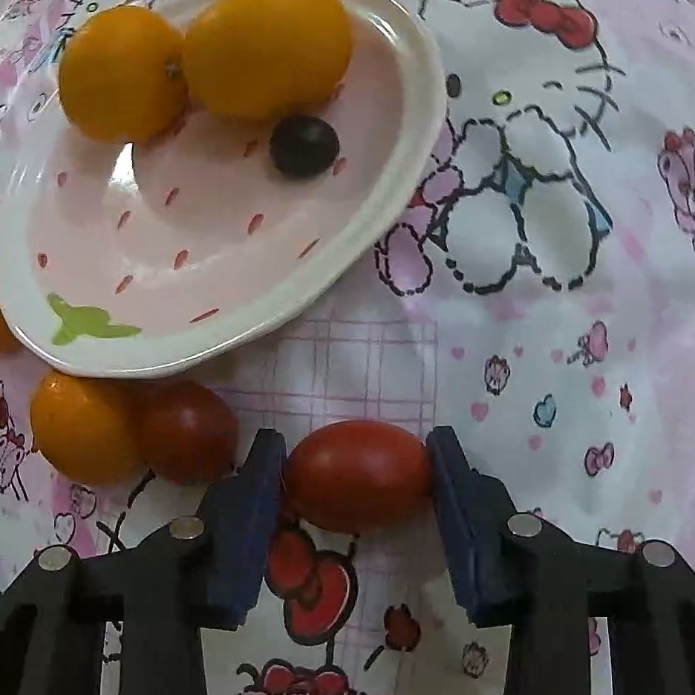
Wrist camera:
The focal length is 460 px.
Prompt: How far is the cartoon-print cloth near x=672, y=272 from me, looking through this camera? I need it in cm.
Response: 11.6 centimetres

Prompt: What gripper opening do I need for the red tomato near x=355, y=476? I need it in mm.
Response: 37 millimetres

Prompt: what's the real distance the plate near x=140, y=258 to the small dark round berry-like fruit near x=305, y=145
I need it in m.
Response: 0.076 metres

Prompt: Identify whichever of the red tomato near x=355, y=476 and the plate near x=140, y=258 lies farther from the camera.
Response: the plate

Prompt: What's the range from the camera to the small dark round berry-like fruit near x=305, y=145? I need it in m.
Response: 0.149 metres

